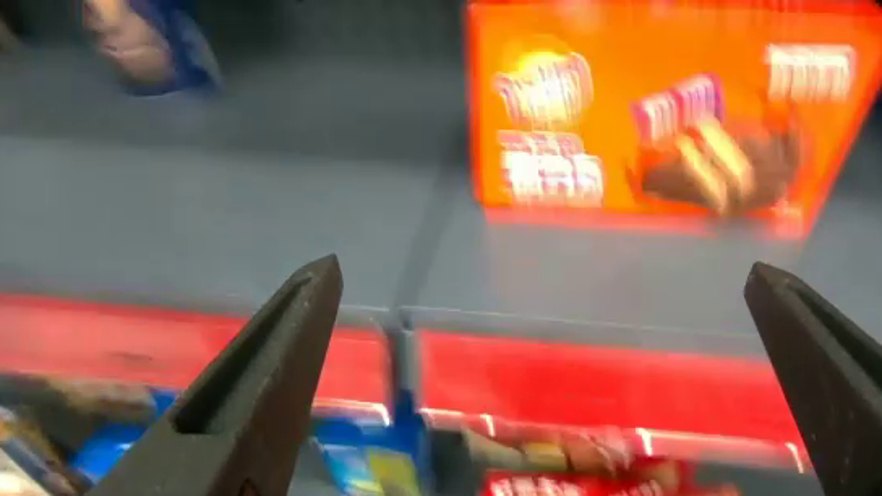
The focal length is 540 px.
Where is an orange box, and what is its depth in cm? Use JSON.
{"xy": [665, 106], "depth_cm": 26.9}
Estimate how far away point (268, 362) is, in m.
0.090
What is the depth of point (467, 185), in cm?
33.0
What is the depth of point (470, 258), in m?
0.281
